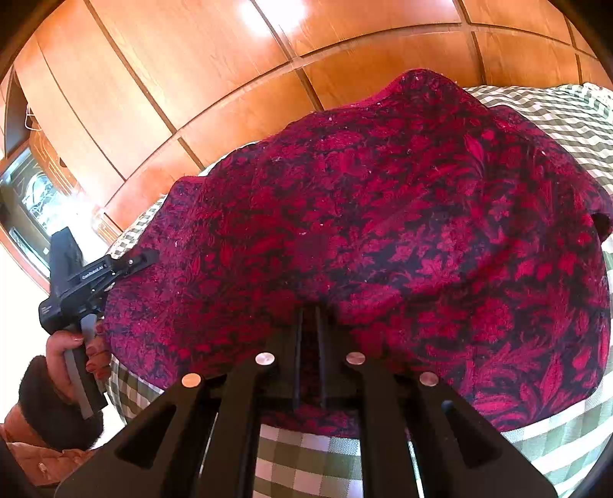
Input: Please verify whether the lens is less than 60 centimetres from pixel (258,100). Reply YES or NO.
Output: YES
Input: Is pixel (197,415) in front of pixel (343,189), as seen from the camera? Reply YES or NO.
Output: YES
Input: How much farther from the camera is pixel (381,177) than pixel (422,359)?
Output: about 4.7 centimetres
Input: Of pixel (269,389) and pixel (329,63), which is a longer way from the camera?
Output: pixel (329,63)
